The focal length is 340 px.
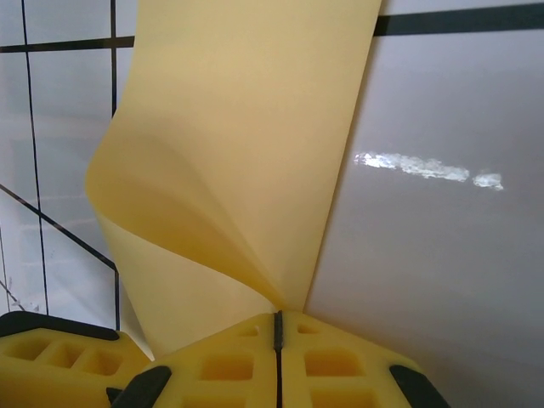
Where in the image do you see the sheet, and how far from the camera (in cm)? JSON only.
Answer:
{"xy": [239, 153], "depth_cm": 9.8}

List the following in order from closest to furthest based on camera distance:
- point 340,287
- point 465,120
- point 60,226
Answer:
point 465,120 → point 340,287 → point 60,226

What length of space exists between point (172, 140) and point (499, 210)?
9.5cm

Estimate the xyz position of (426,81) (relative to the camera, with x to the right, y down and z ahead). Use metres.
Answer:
(0.031, -0.025, 0.067)

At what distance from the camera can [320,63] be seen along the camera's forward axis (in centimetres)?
8.0

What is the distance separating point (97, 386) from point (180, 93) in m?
0.092

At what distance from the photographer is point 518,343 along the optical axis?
0.064 m

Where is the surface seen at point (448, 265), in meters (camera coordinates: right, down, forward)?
(0.037, 0.012, 0.069)

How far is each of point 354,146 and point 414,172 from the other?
0.015 metres

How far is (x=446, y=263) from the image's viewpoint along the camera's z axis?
6.9 cm

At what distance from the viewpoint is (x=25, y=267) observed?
257 millimetres

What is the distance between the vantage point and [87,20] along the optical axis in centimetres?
14.5

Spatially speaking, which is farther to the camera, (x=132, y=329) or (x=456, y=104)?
(x=132, y=329)

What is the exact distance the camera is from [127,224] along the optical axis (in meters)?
0.135

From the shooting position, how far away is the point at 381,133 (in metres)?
0.074

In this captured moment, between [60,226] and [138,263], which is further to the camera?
[60,226]

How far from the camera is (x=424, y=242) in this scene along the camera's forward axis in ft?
0.235
